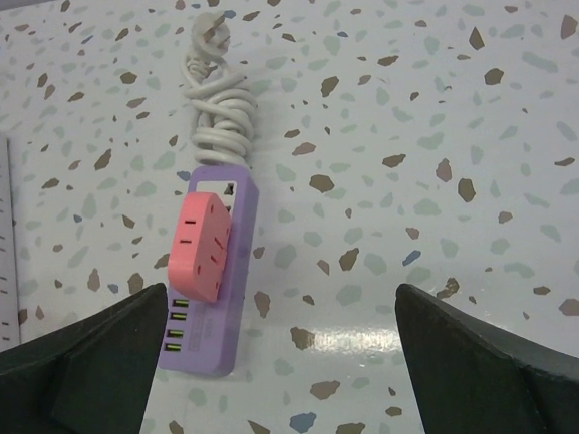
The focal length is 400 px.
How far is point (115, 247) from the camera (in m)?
0.347
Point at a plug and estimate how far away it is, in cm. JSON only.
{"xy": [210, 32], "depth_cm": 32.0}
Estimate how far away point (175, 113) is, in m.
0.389
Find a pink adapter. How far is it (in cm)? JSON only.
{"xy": [199, 250], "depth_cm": 23.2}
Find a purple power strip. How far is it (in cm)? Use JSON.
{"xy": [210, 328], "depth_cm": 27.1}
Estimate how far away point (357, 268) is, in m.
0.298
